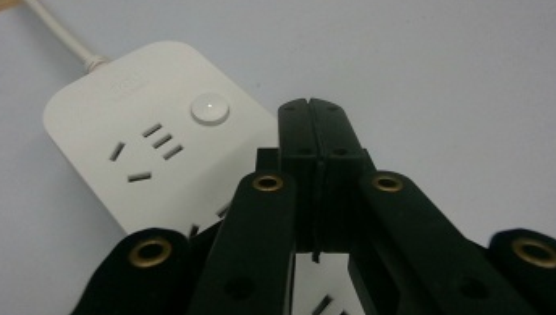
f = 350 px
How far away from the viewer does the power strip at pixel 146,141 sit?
Roughly 127 mm
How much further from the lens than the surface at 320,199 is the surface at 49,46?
Roughly 103 mm
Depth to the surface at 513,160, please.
Roughly 177 mm
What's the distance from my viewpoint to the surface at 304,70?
Roughly 198 mm
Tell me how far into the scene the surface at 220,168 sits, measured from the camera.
Roughly 125 mm
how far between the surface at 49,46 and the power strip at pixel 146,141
Roughly 113 mm
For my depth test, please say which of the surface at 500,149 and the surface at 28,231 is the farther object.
The surface at 500,149
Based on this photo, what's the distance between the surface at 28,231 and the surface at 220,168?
Roughly 84 mm
